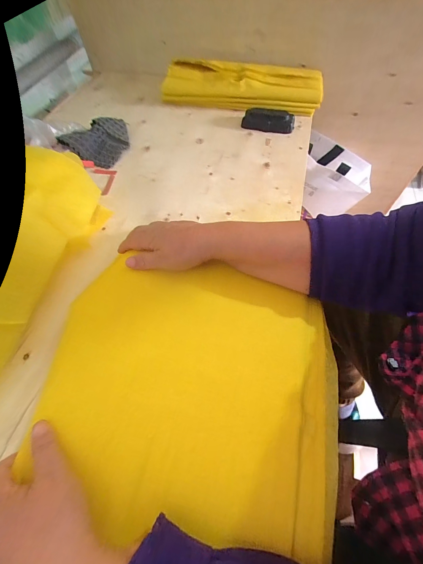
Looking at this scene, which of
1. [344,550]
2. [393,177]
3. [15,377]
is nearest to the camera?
[344,550]

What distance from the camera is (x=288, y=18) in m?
0.59

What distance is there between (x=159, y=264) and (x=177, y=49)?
73.7cm

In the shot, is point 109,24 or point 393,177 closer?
point 109,24

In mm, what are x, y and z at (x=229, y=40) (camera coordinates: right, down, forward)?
(46, -630, 651)

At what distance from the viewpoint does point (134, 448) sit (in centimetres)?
22.0

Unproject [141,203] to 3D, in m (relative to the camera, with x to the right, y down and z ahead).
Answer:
(-0.124, -0.140, 0.443)

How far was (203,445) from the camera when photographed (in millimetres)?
223

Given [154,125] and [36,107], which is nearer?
[154,125]

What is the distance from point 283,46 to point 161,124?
401mm

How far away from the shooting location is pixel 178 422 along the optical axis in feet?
0.76

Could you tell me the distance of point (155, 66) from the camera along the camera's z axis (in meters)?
0.74

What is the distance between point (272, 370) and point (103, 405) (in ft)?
0.55

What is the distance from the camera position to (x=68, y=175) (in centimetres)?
37.2

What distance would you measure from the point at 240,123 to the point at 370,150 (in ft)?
1.43

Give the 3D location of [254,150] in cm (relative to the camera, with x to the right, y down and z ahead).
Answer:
(8.8, -26.6, 50.4)

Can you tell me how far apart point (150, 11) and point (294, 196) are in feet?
2.10

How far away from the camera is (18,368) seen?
0.31m

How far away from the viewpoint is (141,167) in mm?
494

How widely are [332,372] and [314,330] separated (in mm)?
45

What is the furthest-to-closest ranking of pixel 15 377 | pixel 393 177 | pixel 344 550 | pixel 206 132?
1. pixel 393 177
2. pixel 206 132
3. pixel 15 377
4. pixel 344 550

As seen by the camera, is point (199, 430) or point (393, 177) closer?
point (199, 430)

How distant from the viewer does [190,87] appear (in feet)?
1.94
